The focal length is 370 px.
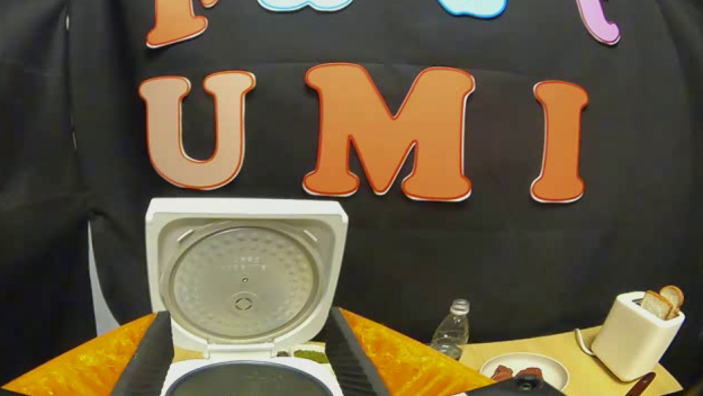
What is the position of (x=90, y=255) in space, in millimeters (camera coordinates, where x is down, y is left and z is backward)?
(233, 805, -907)

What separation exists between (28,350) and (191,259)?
74.8 cm

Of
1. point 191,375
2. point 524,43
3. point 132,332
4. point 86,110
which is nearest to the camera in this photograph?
point 132,332

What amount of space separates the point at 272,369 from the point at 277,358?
0.026 metres

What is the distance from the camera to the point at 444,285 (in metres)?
0.800

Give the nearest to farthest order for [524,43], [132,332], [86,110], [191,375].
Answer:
[132,332] → [191,375] → [524,43] → [86,110]

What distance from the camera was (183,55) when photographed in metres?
0.777

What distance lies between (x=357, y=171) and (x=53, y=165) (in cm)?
81.5

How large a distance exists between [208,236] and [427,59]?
2.009 ft

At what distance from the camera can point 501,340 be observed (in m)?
0.797

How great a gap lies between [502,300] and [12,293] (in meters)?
1.171

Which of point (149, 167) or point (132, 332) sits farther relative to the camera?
point (149, 167)

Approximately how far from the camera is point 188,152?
82.6 cm

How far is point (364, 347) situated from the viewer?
126mm

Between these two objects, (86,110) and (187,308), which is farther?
(86,110)

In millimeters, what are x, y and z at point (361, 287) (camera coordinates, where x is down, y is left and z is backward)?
(235, -32, -821)

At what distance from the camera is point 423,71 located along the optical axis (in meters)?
0.721

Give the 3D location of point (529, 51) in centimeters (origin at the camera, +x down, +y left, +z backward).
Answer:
(-34.9, -43.5, -68.9)

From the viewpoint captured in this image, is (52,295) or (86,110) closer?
(52,295)

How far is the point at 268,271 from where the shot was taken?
44.2cm

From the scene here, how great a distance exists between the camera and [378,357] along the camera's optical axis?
11.8 cm

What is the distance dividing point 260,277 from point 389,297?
1.491 ft

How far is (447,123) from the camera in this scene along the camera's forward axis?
73.5 centimetres
